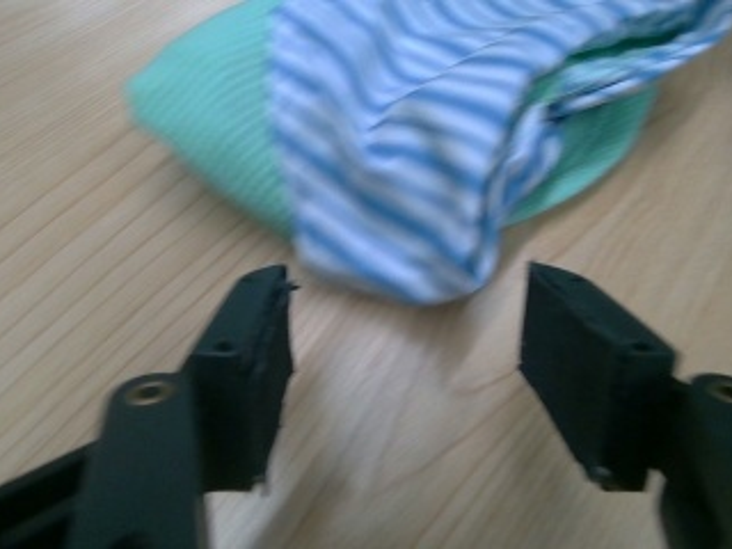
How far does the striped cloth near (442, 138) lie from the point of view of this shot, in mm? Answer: 116
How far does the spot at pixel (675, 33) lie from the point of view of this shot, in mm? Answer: 152
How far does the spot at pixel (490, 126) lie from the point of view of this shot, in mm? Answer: 120
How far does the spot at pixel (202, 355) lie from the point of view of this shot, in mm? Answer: 69
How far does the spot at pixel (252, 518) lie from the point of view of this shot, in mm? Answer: 108
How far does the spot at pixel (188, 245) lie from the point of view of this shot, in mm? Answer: 141
